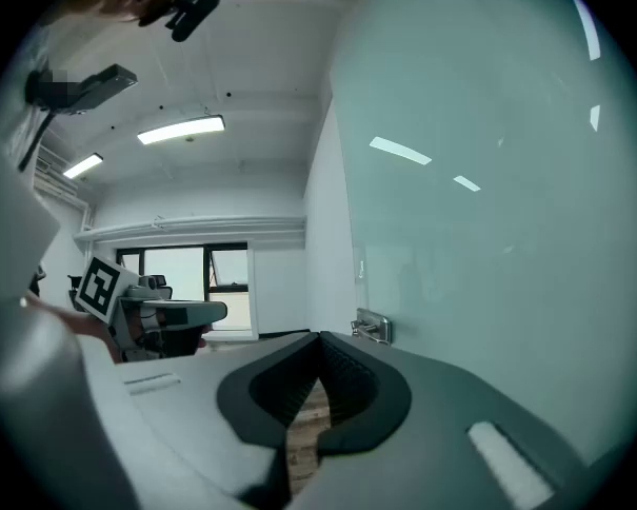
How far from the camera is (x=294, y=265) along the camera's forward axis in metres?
2.64

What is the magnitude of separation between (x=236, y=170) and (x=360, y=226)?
9.559 feet

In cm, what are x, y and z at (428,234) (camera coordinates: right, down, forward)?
(19.7, -3.7, 25.1)

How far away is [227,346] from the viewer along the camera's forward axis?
213.6cm

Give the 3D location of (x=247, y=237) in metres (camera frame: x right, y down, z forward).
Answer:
(-1.177, -0.289, 2.518)

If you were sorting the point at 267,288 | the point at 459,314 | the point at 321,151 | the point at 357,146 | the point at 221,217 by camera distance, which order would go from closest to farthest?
the point at 459,314 → the point at 357,146 → the point at 321,151 → the point at 221,217 → the point at 267,288

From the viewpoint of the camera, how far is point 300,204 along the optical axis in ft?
8.68

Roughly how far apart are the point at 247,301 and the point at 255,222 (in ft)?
4.51

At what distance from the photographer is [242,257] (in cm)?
269.3

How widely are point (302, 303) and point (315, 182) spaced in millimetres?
1900

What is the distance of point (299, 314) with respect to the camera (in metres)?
2.56

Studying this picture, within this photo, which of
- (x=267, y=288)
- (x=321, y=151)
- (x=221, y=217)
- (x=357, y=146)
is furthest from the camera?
(x=267, y=288)

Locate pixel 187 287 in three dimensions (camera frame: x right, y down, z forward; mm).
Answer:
(-2334, 579, 2358)

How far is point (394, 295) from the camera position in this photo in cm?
35.0

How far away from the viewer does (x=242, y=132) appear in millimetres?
1819

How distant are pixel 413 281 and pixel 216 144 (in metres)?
3.00

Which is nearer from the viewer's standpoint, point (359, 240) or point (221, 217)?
point (359, 240)

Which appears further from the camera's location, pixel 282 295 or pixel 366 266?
pixel 282 295

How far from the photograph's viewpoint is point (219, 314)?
0.600 feet

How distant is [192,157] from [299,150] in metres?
1.87

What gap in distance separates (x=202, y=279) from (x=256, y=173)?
2112 mm

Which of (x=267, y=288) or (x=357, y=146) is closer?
(x=357, y=146)

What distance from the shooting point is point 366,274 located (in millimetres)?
470
